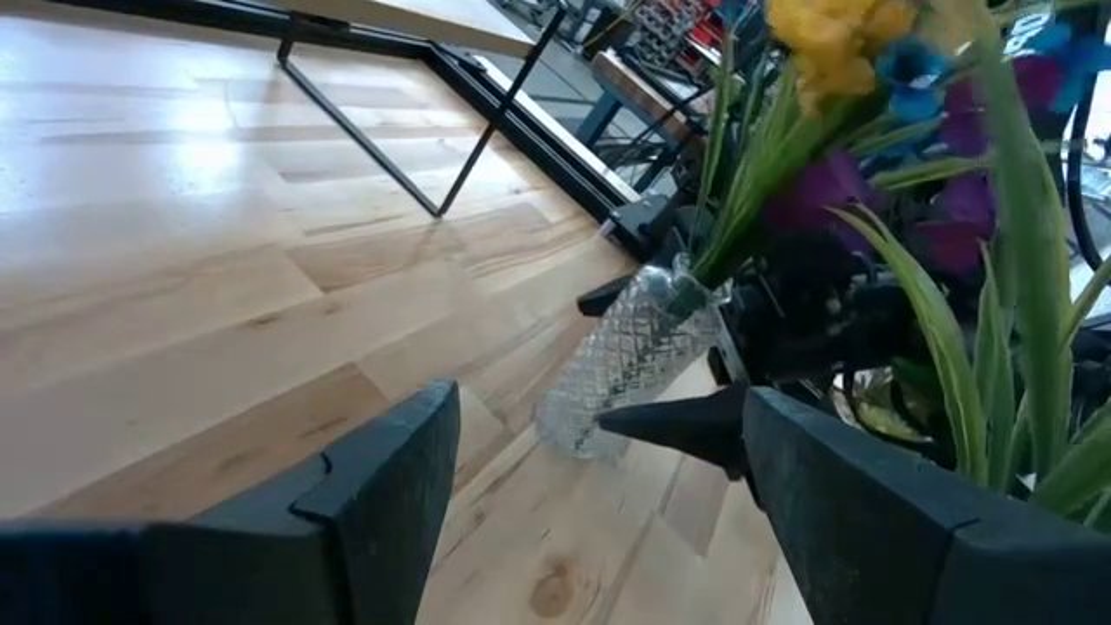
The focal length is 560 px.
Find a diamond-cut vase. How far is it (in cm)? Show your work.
Position in the image: (653, 335)
Opposite edges: (595, 329), (666, 388)
Apparent span = √((666 - 595)² + (388 - 329)²) = 92 px
Actual span ≈ 4.9 cm
Distance from the camera = focal length × actual span / apparent span = 560 × 4.9 / 92 = 29.8 cm
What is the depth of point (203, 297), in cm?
27.3
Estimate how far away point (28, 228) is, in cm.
24.5
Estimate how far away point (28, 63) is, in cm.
31.2
